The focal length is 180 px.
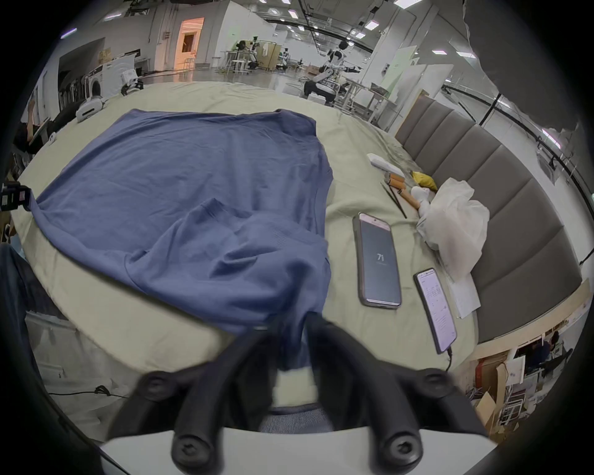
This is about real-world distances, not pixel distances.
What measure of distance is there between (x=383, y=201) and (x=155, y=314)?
18.08 inches

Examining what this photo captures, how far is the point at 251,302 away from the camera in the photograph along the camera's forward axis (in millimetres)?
141

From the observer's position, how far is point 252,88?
67.8 cm

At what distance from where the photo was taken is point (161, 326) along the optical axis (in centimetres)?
13.1

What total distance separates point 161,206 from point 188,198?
43 millimetres

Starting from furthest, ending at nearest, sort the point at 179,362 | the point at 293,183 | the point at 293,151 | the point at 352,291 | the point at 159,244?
1. the point at 293,151
2. the point at 293,183
3. the point at 352,291
4. the point at 159,244
5. the point at 179,362

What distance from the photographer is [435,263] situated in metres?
0.327

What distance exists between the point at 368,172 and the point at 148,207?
49.2cm

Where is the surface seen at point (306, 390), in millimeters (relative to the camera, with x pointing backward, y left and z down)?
(-136, -9, 156)

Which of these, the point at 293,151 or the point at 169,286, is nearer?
the point at 169,286

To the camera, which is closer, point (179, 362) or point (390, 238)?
point (179, 362)

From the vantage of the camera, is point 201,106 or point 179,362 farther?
point 201,106

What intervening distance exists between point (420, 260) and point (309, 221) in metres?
0.262

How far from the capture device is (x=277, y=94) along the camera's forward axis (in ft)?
2.316

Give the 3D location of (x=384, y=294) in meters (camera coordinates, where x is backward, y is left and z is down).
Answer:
(-0.233, -0.129, 0.085)

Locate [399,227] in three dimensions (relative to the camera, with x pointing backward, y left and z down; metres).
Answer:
(-0.345, -0.226, -0.024)

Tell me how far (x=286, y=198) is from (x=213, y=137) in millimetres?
243

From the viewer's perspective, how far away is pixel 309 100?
77.3 cm

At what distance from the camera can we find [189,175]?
24.7cm

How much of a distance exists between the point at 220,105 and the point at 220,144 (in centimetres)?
29.8

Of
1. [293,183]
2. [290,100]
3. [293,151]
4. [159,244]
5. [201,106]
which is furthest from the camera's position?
[290,100]

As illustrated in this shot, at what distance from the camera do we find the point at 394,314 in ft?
0.738

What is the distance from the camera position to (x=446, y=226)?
28.8 centimetres
